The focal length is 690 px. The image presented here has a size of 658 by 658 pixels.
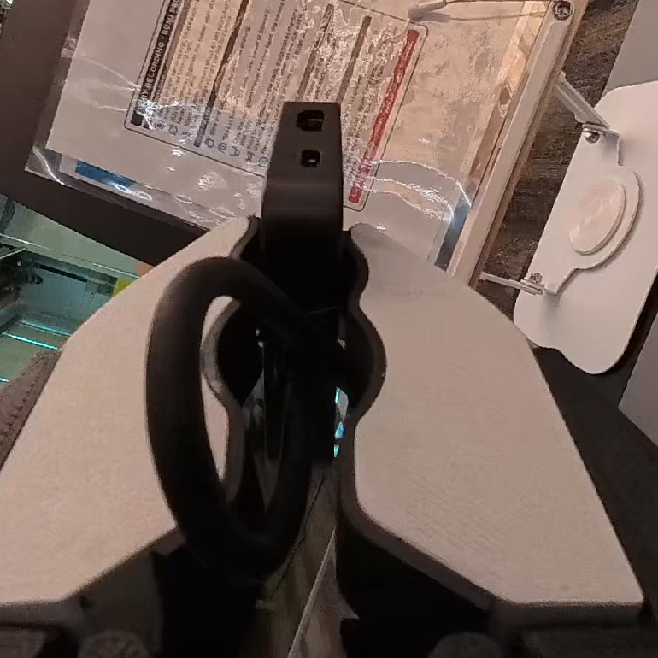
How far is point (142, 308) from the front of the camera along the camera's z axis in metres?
0.101

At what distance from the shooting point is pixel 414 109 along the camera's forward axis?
441mm

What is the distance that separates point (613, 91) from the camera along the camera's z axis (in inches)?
22.93

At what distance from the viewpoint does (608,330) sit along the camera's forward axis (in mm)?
504

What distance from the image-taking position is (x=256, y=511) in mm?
85

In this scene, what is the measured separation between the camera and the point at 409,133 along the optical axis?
0.443 meters

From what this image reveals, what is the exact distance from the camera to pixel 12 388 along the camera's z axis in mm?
88

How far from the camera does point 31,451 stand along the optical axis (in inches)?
3.12
